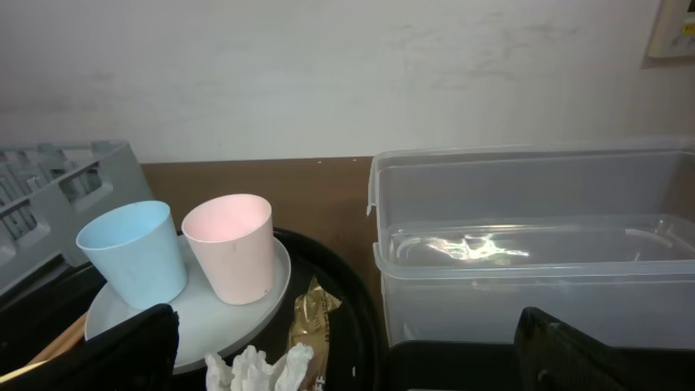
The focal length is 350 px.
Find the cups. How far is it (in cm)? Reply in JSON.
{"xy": [231, 244], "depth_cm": 28.1}
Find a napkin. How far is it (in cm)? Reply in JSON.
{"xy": [255, 373], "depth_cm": 21.6}
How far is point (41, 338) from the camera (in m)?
0.322
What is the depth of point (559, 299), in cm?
21.2
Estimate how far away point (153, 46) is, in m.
0.587
